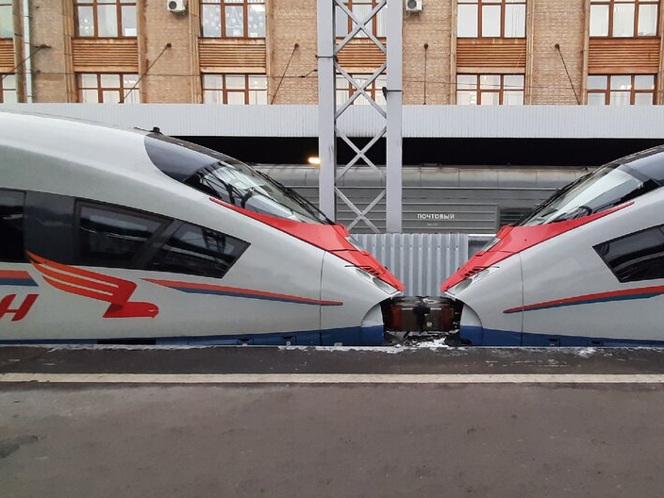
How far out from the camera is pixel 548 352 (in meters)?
3.78

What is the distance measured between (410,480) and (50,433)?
1810 mm

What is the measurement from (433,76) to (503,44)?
9.81ft

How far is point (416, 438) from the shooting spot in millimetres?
2527

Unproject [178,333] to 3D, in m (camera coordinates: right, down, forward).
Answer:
(-1.17, 0.66, 4.45)

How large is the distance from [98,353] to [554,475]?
3.35m

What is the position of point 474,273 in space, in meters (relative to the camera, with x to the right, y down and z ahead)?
(1.27, 0.21, 4.60)

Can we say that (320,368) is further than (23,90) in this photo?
No

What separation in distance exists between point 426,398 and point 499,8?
20.7m

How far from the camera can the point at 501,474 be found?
7.09ft

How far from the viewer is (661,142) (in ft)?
42.7

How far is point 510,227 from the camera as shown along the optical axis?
507cm

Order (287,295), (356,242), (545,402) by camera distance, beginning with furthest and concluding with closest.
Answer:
(356,242) > (287,295) > (545,402)

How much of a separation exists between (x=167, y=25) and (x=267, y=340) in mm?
21082

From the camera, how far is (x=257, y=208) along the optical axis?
4.67 m

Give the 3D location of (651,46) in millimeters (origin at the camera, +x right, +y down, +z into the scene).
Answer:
(12279, -7819, 19068)

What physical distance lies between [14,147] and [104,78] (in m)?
21.1

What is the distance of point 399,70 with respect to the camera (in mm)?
7899

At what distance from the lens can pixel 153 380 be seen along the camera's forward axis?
3560mm

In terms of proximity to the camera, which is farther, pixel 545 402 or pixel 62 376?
pixel 62 376

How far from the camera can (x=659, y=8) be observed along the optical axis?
744 inches

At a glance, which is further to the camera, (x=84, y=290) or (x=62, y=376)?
(x=84, y=290)

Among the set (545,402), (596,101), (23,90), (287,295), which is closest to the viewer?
(545,402)
